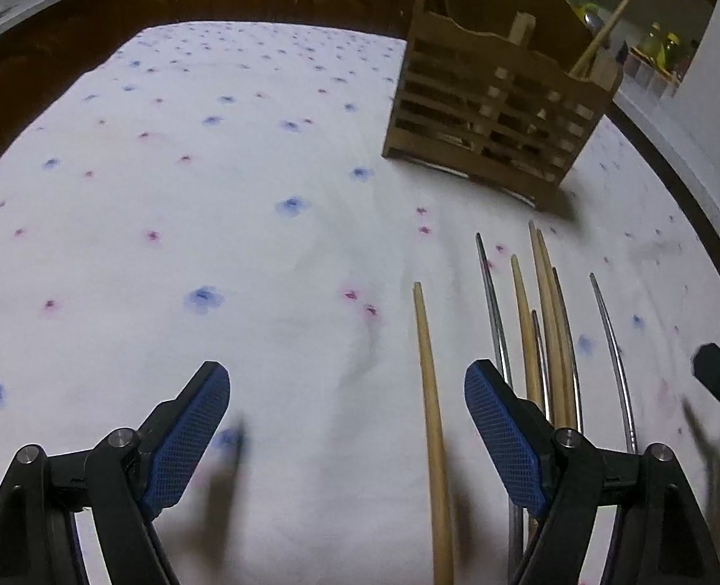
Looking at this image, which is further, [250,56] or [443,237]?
[250,56]

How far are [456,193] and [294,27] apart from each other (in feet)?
1.263

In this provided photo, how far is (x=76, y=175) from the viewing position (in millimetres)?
191

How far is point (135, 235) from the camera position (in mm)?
177

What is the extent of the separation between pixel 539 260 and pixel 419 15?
0.178m

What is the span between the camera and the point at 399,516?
130mm

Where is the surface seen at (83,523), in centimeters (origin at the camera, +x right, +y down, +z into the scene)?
(-11.1, 9.9, 9.4)

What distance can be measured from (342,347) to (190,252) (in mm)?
95

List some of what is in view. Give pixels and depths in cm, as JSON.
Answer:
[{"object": "slatted wooden utensil holder", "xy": [496, 115], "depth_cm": 21.4}, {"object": "cloth-covered table", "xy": [126, 236], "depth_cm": 17.5}]

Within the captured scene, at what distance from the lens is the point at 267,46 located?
0.358 metres

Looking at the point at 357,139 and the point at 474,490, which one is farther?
the point at 357,139

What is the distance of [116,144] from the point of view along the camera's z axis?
0.215 meters

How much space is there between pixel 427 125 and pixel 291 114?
11.5cm

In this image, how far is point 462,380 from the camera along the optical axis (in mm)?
171

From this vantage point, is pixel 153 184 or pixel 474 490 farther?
pixel 153 184

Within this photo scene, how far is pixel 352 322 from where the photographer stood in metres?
0.177

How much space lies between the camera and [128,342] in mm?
144

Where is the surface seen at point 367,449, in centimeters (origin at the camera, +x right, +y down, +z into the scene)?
(0.4, 6.6, 14.4)
